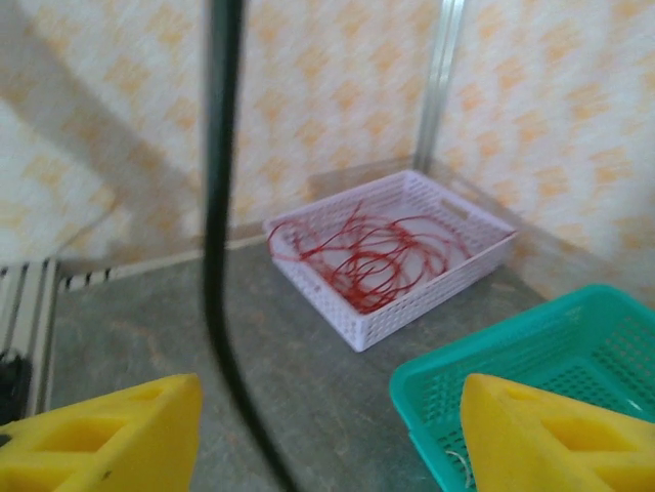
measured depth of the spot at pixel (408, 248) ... 72 centimetres
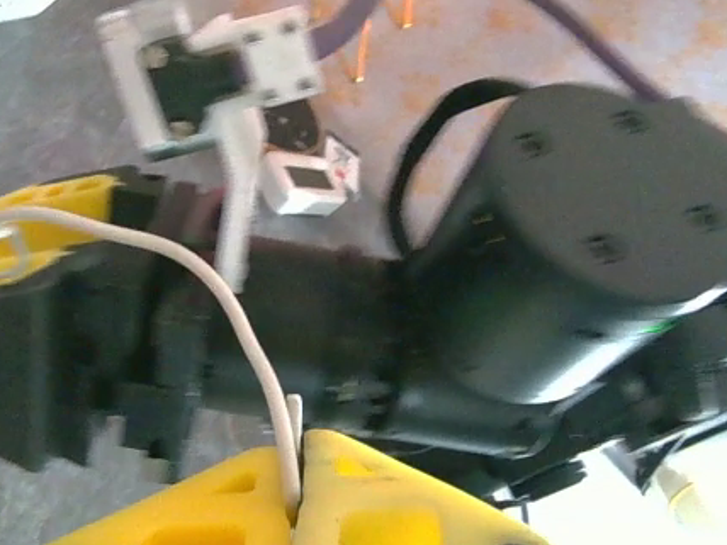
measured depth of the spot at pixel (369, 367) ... 19 centimetres
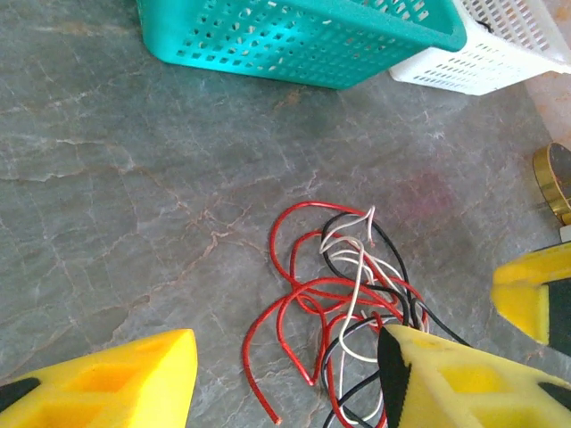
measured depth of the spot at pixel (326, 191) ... 29 centimetres
